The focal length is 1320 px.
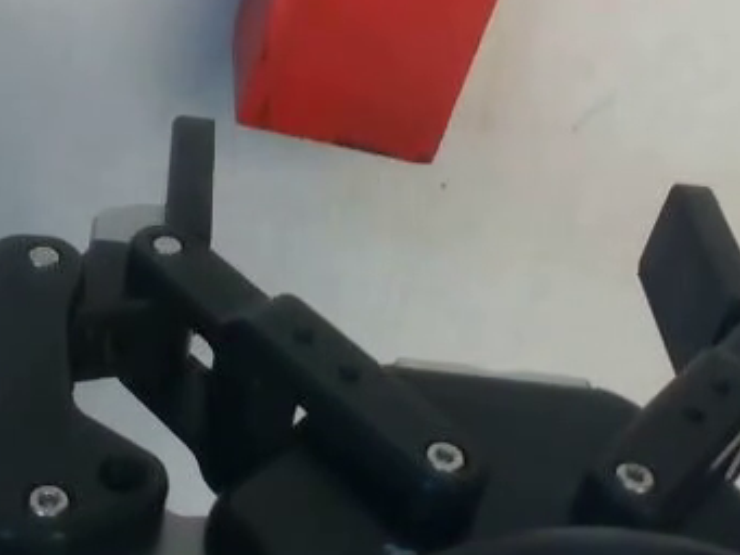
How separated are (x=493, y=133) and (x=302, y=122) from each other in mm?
81

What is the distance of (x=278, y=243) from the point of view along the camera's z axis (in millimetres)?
389

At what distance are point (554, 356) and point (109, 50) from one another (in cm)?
17.0

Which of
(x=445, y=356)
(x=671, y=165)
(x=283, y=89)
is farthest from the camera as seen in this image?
(x=445, y=356)

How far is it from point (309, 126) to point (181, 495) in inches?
7.15

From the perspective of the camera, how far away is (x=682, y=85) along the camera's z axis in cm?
37.3

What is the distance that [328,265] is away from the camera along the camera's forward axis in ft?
1.297

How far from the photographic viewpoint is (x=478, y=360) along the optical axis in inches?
16.57

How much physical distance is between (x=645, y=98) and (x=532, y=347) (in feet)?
0.289

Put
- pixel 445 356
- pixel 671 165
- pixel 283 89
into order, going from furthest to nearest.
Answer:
pixel 445 356
pixel 671 165
pixel 283 89

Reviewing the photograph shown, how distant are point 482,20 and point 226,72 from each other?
0.277ft

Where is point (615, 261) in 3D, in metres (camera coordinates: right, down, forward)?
(0.073, -0.005, 0.405)

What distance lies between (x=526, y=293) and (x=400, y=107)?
11.4 centimetres

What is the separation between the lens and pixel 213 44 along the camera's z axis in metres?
0.352

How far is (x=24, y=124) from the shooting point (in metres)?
0.359

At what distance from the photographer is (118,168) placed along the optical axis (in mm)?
369

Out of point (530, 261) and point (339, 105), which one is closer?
point (339, 105)

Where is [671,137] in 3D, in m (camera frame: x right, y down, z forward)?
(0.084, -0.039, 0.382)

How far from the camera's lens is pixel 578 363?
42.6 cm

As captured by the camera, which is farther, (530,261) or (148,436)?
(148,436)

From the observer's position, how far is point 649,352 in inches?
16.78

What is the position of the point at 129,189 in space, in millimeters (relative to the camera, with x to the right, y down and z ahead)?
(-68, -25, 374)
